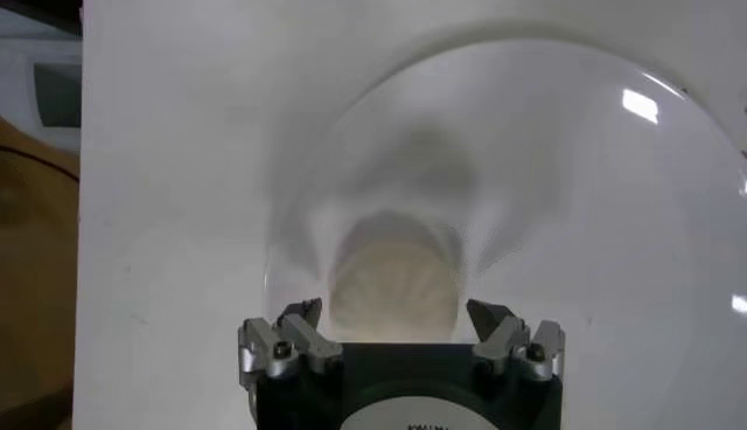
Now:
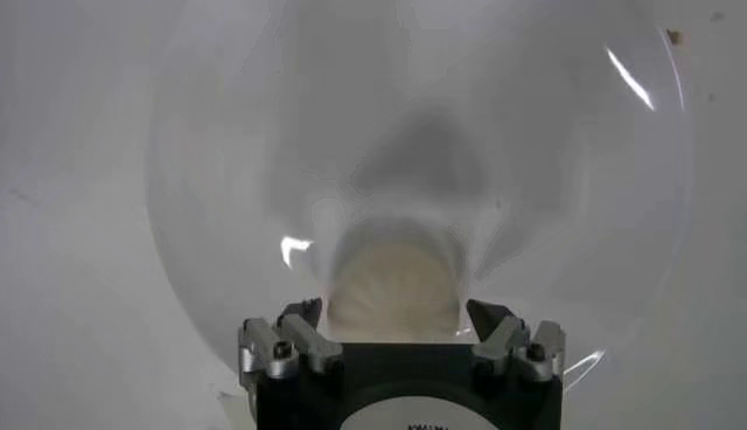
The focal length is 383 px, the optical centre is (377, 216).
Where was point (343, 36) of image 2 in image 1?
[441, 171]
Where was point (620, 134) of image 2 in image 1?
[705, 251]
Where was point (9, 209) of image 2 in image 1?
[131, 333]
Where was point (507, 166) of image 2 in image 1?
[595, 282]
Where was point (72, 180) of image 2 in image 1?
[187, 305]
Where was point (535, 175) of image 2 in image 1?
[622, 290]
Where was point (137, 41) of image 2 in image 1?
[249, 178]
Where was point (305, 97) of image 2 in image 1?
[405, 226]
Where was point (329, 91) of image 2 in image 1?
[428, 220]
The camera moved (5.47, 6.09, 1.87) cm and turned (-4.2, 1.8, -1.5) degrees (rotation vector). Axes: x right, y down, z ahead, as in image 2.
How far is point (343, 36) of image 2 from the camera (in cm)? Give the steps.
Match in image 1: (441, 171)
Lens distortion: small
Corrected for the turn = (441, 171) rotated by (4.2, -1.8, 1.5) degrees = (431, 144)
Disparity in y = 144 − 36 = 108 px
Pixels from centre = 144 − 216 = -72 px
Depth = (focal length × move down − pixels from centre × move ahead) / disparity = (383 × 6.09 − (-72) × 1.87) / 108 = (2332.47 − (-134.64)) / 108 = 2467.11 / 108 = 22.8 cm
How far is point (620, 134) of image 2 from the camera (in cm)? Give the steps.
Match in image 1: (705, 251)
Lens distortion: small
Corrected for the turn = (705, 251) rotated by (4.2, -1.8, 1.5) degrees = (683, 230)
Disparity in y = 230 − 134 = 96 px
Pixels from centre = 230 − 216 = 14 px
Depth = (focal length × move down − pixels from centre × move ahead) / disparity = (383 × 6.09 − 14 × 1.87) / 96 = (2332.47 − 26.18) / 96 = 2306.29 / 96 = 24.0 cm
